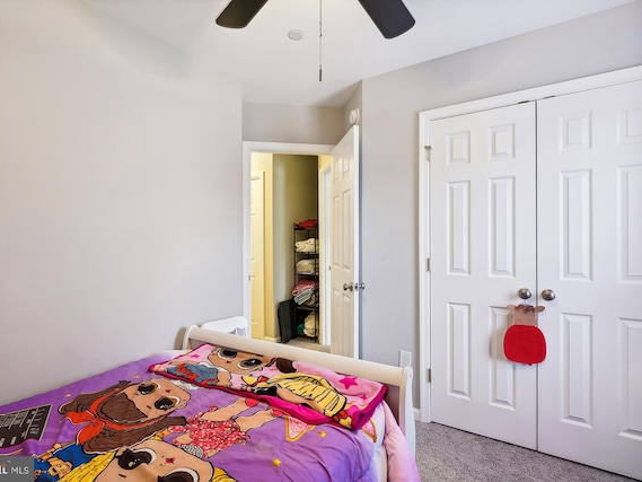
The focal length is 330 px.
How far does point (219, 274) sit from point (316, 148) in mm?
1423

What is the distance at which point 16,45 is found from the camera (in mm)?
1455

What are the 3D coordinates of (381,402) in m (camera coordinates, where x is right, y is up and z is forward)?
(0.25, -0.65, 1.35)

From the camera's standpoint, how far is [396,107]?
2.44m

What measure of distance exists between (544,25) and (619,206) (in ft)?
3.63

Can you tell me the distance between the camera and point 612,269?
1.78m

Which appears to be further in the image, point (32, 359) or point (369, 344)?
point (369, 344)

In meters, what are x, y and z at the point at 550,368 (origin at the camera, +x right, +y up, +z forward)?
(1.32, -0.73, 1.93)

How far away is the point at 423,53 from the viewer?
222cm

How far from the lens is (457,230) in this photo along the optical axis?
222 cm

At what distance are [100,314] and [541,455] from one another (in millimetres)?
2583

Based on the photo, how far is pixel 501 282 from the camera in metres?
2.07

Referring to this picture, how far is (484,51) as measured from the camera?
2130mm

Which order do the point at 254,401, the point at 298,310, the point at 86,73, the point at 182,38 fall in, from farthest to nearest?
the point at 298,310 → the point at 182,38 → the point at 86,73 → the point at 254,401

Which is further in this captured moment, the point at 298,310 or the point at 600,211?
the point at 298,310

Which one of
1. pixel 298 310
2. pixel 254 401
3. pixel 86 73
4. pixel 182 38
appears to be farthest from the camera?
pixel 298 310

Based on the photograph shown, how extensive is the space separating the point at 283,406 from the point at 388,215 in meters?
1.59

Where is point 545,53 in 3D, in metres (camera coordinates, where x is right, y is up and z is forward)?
(1.31, 1.09, 1.96)

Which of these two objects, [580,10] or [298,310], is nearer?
[580,10]

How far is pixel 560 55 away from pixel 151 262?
2669mm

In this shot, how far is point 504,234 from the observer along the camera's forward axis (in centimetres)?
207

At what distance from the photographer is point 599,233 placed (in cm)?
181

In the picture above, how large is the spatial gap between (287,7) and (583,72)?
1.66m
